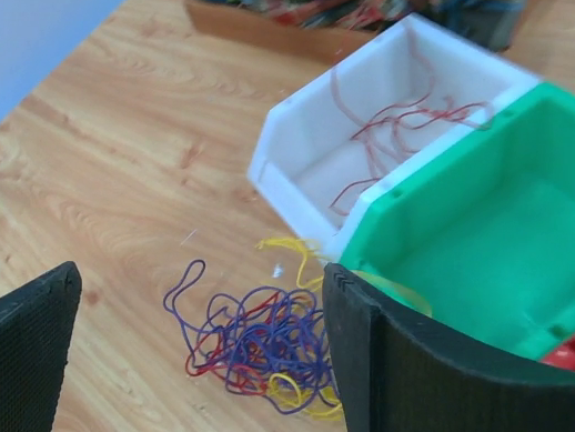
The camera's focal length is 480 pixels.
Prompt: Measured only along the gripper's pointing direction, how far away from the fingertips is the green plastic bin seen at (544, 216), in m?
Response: 0.134

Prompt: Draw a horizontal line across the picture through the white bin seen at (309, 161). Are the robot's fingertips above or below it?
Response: below

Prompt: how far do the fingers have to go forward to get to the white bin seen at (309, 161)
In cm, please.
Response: 22.9

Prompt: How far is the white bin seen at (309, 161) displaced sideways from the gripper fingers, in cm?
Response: 8.3 right

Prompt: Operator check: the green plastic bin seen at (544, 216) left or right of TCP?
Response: right

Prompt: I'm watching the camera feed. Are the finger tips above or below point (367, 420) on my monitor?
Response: above

